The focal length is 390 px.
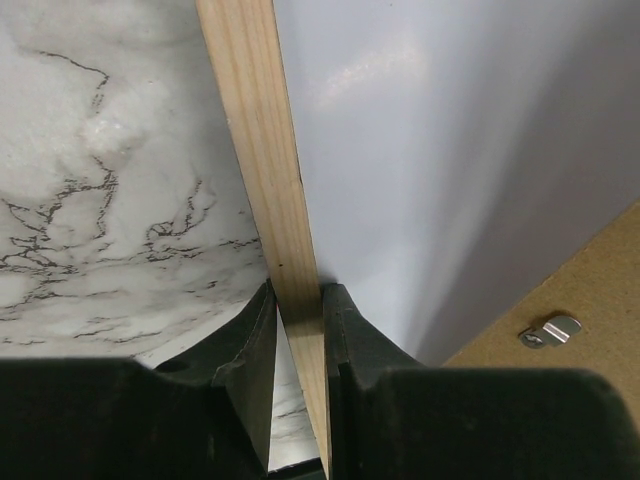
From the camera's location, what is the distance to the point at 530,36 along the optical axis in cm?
11.4

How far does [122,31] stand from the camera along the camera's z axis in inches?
3.58

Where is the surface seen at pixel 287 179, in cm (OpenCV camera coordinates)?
(-0.9, -1.7, 10.4)

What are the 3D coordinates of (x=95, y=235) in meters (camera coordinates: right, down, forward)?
(-0.071, -0.003, 0.121)

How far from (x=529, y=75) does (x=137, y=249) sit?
13.7 cm

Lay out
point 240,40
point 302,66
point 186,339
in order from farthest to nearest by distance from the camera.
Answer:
point 186,339, point 302,66, point 240,40

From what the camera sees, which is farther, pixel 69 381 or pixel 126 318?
pixel 126 318

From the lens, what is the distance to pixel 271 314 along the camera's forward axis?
0.116m

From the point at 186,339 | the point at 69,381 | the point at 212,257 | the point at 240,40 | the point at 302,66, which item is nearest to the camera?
the point at 69,381

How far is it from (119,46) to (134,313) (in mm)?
92

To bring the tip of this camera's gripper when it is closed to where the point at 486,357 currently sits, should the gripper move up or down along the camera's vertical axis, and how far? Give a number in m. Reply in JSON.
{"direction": "down", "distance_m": 0.024}

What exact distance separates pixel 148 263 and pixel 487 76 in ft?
0.408

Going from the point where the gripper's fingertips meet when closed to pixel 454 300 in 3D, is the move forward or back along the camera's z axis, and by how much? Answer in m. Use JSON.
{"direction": "forward", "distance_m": 0.030}

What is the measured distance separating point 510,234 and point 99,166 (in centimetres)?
15.1

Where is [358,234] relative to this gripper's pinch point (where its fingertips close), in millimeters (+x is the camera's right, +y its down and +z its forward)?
(20, -23, -5)

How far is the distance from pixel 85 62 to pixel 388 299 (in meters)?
0.133

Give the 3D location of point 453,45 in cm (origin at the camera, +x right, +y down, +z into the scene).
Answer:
(3.7, -5.7, 11.1)

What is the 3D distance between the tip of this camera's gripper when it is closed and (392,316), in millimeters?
49

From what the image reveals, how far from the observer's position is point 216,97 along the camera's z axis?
0.344 feet

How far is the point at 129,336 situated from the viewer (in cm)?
15.1

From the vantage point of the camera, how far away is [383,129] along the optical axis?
4.79 inches

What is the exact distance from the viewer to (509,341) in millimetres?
136

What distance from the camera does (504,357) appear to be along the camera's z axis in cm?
14.0

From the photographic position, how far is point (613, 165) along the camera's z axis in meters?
0.150

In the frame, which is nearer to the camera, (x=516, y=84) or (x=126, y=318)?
(x=516, y=84)

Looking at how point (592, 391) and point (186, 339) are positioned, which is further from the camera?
point (186, 339)

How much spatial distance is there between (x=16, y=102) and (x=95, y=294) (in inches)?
2.59
